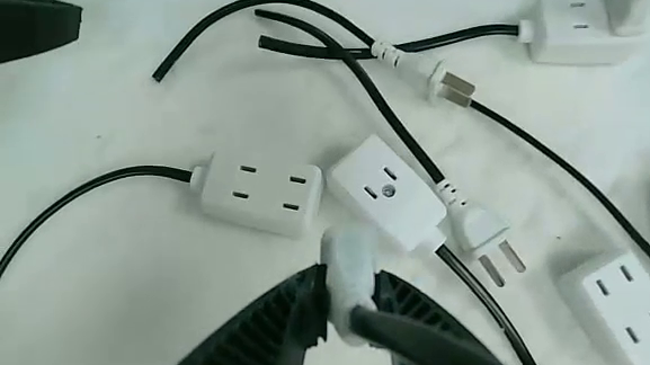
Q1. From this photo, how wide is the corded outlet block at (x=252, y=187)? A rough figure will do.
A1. around 3 cm

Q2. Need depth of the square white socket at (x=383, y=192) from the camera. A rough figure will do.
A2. around 22 cm

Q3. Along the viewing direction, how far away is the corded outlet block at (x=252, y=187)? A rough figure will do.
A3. around 22 cm

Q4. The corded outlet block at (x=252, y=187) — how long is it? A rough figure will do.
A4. around 6 cm

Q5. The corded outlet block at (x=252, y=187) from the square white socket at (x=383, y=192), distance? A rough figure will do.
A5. around 6 cm

